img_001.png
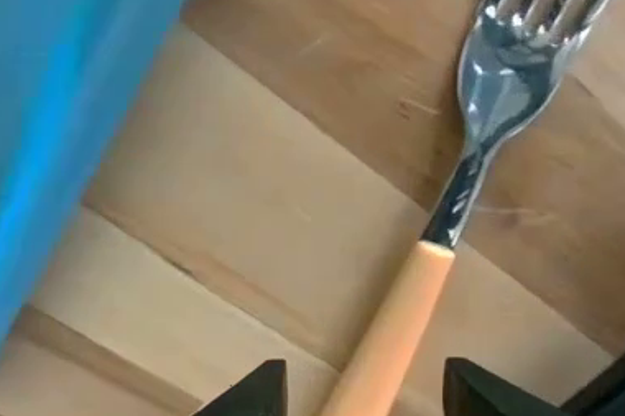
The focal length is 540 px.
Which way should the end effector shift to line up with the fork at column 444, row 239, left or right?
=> right
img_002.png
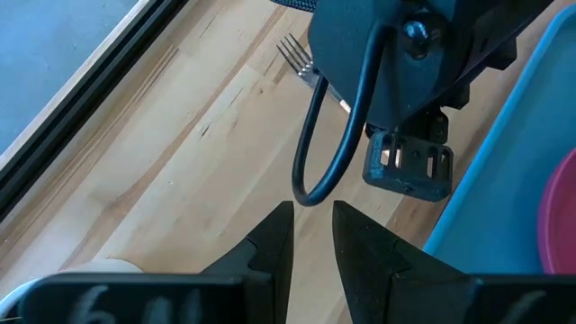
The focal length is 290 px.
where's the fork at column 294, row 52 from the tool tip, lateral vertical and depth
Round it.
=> left 1 centimeter, up 6 centimeters, forward 25 centimeters
